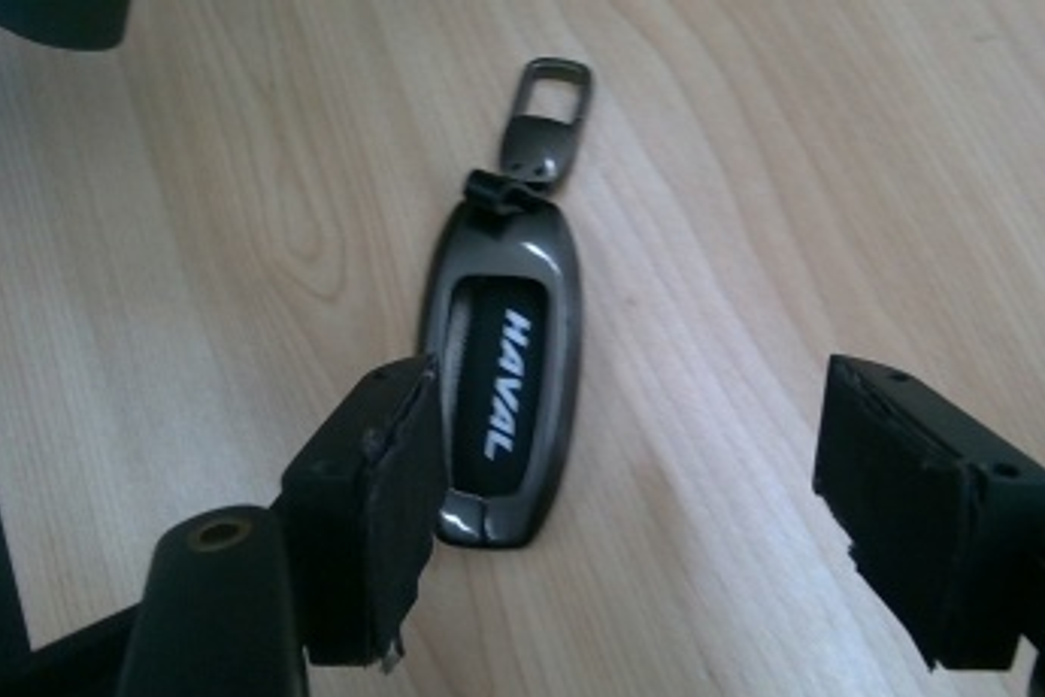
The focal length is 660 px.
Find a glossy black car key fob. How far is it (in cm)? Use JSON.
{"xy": [501, 304], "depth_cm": 16.5}
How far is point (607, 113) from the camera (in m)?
0.19
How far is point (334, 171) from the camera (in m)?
0.19
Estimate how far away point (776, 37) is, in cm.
19.9
